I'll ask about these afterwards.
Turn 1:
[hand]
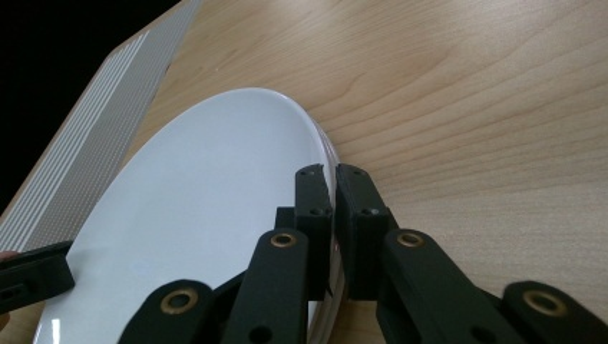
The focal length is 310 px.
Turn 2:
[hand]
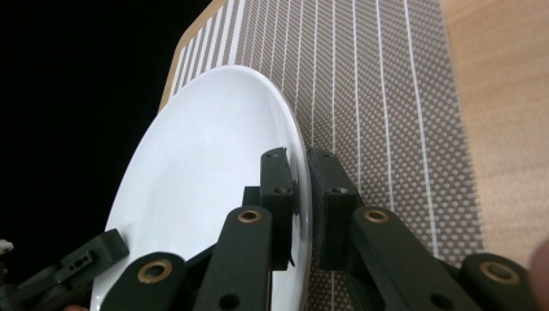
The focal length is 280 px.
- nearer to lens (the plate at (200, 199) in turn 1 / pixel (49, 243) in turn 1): plate at (200, 199) in turn 1
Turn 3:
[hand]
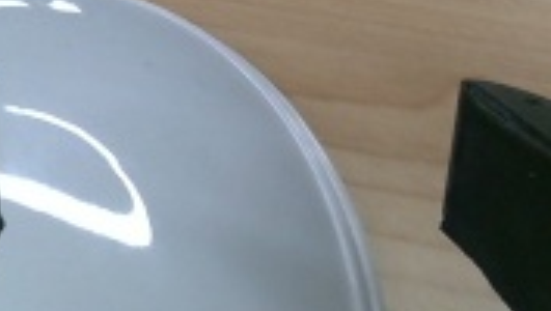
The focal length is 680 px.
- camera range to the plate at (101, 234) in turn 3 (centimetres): 15.3
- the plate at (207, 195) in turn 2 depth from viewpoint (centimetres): 18.3
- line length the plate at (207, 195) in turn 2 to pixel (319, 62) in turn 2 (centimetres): 10.6
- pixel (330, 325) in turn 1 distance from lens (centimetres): 9.1
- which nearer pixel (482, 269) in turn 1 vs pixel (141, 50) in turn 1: pixel (482, 269) in turn 1
